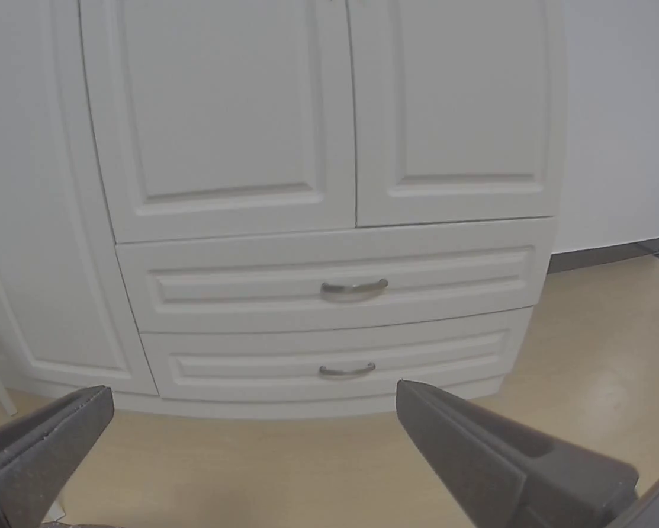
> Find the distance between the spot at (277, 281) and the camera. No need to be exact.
Its depth is about 50 cm.
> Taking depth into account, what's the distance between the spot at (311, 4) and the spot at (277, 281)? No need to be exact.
My estimate is 42 cm.
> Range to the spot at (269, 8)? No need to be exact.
Approximately 33 cm.
